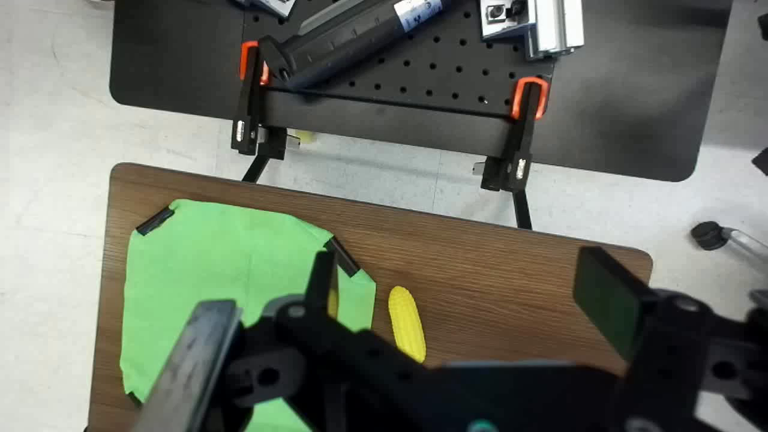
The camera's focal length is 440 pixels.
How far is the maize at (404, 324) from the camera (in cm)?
48.3
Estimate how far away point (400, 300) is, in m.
0.485
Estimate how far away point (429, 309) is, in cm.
51.9
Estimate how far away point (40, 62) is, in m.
1.251
